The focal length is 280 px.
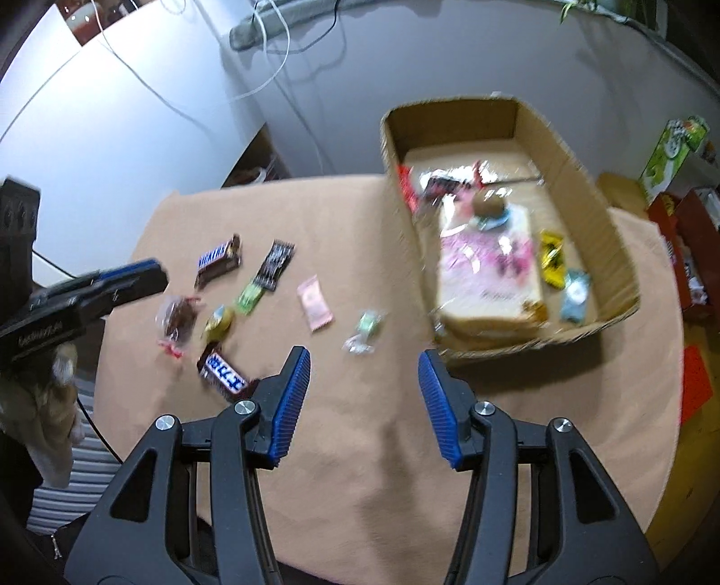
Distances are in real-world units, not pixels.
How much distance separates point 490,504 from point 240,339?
262 millimetres

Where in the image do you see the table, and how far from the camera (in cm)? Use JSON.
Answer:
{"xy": [360, 473], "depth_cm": 18.0}

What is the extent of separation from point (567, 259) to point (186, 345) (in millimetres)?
403

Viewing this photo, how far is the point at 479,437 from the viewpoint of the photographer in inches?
2.53

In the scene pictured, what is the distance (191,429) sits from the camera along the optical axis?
0.213 feet

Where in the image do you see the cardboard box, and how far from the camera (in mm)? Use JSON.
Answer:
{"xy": [581, 180], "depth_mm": 173}

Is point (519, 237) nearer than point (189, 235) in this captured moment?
Yes

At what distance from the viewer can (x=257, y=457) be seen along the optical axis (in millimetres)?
62

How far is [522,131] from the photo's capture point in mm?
248

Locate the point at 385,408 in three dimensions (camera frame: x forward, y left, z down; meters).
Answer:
(0.199, -0.019, 0.096)

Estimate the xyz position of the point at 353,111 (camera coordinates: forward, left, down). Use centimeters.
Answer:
(60.8, 2.2, -43.8)

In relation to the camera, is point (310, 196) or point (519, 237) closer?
point (519, 237)

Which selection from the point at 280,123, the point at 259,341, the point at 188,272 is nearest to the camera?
the point at 259,341

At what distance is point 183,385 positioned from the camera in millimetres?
248

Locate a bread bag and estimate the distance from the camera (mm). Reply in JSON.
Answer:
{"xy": [488, 275], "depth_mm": 179}

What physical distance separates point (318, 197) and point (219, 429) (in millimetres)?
281

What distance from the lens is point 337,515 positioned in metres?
0.17

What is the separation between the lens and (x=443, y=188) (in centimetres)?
22.9

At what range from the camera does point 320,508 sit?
171 mm

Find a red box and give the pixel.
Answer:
(693, 252)

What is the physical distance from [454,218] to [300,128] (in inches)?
26.67

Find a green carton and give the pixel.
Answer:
(675, 153)
